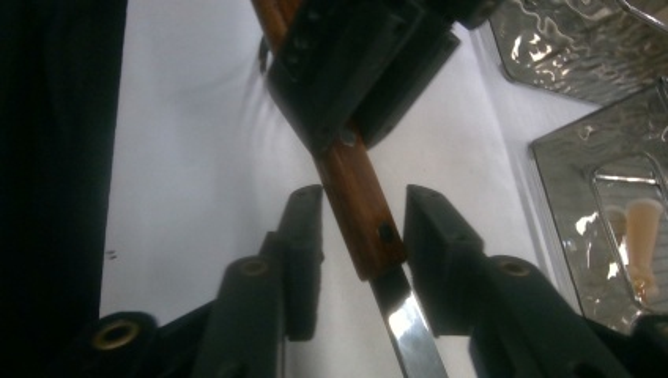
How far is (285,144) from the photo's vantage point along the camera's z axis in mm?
149

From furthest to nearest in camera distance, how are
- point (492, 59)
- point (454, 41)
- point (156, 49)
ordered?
point (492, 59), point (156, 49), point (454, 41)

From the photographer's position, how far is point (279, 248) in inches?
2.87

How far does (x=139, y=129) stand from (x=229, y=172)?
0.113ft

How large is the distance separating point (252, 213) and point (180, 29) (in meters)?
0.084

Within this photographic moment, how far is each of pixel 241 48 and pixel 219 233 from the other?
85 millimetres

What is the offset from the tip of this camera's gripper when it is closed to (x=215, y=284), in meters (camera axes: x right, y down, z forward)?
(-0.050, 0.024, 0.005)

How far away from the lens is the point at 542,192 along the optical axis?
229 mm

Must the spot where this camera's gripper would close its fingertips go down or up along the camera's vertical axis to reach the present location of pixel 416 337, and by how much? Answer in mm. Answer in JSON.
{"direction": "down", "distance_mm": 24}

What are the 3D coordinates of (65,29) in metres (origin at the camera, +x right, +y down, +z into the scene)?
(-0.095, -0.058, 0.121)

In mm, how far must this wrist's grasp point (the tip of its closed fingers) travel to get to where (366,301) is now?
49

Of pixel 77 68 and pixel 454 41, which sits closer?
pixel 454 41

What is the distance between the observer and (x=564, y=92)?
279 millimetres

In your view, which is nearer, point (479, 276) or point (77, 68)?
point (479, 276)

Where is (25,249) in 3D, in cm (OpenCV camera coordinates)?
(-8.9, 1.7, 9.9)

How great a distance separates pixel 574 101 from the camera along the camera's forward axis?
296mm

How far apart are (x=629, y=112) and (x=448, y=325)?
19.2 centimetres

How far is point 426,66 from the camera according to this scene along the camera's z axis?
83 mm

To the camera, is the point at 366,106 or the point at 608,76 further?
the point at 608,76

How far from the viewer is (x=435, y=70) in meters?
0.085

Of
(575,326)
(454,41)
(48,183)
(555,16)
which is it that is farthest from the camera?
(555,16)

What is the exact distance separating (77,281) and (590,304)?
9.91 inches

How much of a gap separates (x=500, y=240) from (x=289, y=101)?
0.162 meters

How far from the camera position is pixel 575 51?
229 mm

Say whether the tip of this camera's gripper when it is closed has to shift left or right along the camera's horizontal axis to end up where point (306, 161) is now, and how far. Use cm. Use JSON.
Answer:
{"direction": "left", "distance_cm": 2.1}

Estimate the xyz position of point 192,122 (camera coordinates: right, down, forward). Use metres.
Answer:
(-0.054, -0.026, 0.132)

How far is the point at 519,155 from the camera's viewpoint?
0.757 ft
